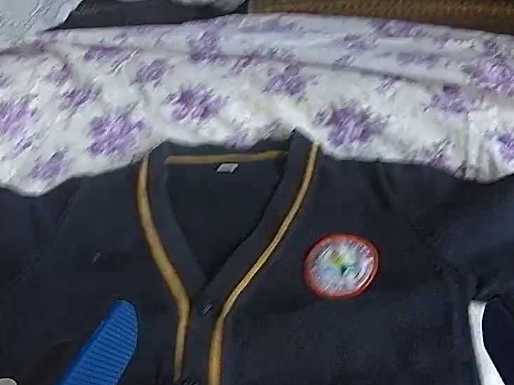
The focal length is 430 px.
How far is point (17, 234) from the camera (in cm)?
32.3
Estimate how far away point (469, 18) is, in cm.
57.6
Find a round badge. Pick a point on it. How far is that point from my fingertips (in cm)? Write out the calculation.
Where the fingertips would meet: pixel (314, 296), depth ≈ 12.9 cm
Round badge: pixel (341, 264), depth ≈ 31.3 cm
Forward = object depth - fingertip depth = 31.3 - 12.9 = 18.4 cm
Right of the fingertips ≈ 2.1 cm
Down from the fingertips ≈ 2.7 cm
Total distance = √(forward² + right² + down²) = √(18.4² + 2.1² + 2.7²) = 18.7 cm
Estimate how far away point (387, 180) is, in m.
0.36
